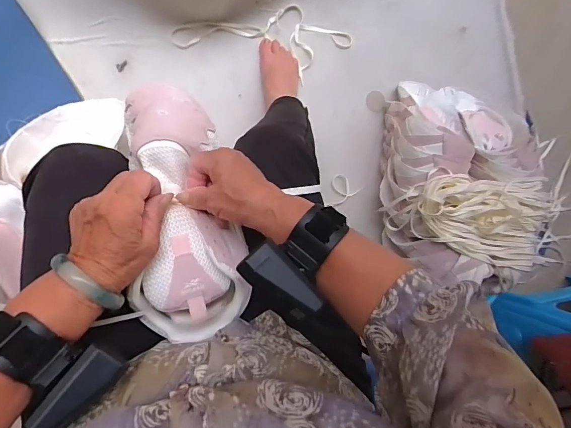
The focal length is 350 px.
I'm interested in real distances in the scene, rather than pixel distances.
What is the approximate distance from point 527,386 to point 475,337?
0.038 m

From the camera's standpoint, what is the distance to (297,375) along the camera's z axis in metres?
0.322

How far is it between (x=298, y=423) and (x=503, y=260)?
65.3 cm

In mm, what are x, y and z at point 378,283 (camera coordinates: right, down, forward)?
(70, 52, 261)

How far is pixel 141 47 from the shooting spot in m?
0.756

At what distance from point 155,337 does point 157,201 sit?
0.147 meters

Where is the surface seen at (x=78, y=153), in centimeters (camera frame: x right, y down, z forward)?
(-20.8, -6.1, 36.3)

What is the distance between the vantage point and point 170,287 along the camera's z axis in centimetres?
33.8

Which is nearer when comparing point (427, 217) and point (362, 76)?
point (427, 217)

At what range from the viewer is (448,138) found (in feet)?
2.196

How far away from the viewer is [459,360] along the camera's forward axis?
229mm

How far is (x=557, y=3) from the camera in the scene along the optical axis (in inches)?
45.71

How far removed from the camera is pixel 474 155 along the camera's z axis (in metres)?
0.742

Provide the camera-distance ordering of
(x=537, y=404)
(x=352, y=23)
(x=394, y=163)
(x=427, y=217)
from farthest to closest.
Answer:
(x=352, y=23) → (x=394, y=163) → (x=427, y=217) → (x=537, y=404)

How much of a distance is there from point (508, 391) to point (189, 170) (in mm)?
318

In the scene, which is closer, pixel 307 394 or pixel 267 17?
pixel 307 394

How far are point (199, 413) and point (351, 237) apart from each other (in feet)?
0.542

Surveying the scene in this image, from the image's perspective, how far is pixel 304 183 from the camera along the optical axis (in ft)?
1.358

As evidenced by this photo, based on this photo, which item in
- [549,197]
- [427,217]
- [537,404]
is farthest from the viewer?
[549,197]

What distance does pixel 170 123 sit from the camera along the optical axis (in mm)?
360

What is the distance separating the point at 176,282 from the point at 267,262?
118mm

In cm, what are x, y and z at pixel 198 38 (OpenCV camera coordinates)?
(-18.5, -37.5, 77.3)
